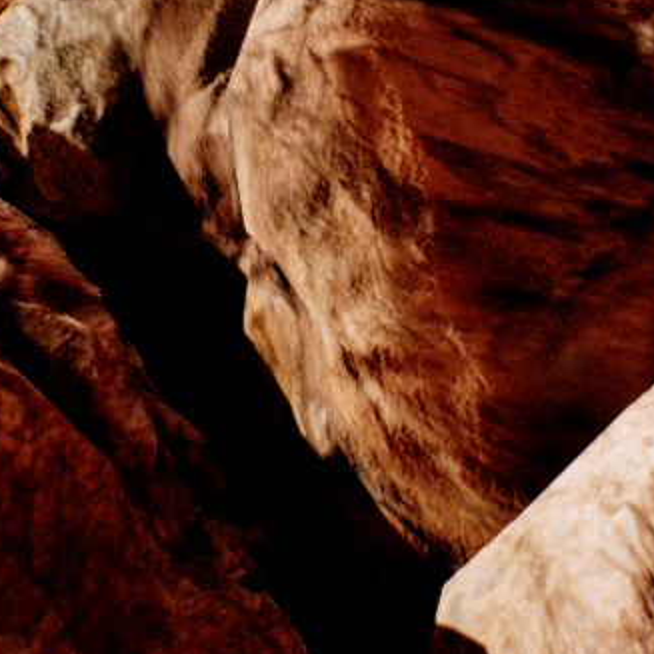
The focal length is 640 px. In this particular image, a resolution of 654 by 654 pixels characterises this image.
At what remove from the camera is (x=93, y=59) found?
9.05m

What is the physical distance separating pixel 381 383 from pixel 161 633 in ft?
7.55

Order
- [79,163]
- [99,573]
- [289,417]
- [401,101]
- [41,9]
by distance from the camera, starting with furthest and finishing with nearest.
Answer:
[41,9]
[79,163]
[289,417]
[401,101]
[99,573]

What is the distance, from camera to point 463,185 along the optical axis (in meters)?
5.02

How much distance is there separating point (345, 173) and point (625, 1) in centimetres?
365

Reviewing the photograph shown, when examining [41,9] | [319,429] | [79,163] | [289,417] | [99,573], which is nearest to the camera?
[99,573]

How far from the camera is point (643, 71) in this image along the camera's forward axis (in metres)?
6.04

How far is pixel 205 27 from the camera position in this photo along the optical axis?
7.83m

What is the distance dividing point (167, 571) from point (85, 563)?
115 centimetres

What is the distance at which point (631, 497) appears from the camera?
10.3 feet

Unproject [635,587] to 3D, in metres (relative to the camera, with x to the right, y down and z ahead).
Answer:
(1.35, 1.11, 3.13)

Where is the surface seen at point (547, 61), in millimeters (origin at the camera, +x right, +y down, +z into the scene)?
(2062, -2516, 5828)

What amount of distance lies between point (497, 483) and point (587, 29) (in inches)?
173

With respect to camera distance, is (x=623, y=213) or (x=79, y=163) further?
(x=79, y=163)

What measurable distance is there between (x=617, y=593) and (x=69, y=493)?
2.72 meters

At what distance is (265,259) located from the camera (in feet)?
22.6

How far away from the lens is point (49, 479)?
3415 millimetres

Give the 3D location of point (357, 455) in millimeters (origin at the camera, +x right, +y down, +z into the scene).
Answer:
(244, 1066, 5830)

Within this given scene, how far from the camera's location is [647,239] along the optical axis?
5.45m

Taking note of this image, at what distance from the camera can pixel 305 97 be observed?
5070mm

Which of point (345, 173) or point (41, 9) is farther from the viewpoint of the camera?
point (41, 9)

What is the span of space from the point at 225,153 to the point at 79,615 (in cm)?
561

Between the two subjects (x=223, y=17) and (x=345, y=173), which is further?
(x=223, y=17)
